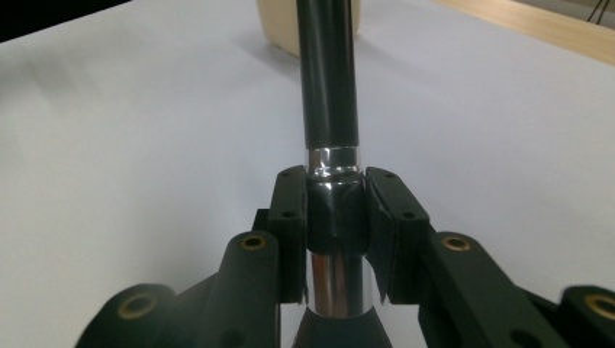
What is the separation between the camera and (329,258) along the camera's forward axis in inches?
3.40

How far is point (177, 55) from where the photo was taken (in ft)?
1.137

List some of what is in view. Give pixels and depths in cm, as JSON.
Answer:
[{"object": "black brush handle", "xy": [329, 87], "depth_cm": 7.8}, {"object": "cup", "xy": [280, 23], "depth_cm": 29.1}]

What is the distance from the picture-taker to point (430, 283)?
0.218 ft

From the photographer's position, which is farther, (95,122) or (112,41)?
(112,41)

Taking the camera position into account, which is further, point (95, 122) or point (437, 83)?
point (95, 122)

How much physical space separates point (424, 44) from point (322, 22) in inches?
10.56

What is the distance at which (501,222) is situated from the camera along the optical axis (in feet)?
0.603

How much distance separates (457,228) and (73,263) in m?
0.239

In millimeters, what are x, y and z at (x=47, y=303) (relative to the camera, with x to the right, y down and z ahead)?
(-153, 77, 184)

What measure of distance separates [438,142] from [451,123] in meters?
0.023

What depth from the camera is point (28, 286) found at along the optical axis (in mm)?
193

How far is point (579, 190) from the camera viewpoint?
0.626 feet

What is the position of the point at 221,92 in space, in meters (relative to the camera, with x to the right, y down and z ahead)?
(-0.080, -0.076, 0.295)

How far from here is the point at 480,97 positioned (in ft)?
0.822

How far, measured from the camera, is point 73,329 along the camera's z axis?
0.173m

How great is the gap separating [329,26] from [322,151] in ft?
0.101

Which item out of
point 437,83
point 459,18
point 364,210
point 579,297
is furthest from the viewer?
point 459,18
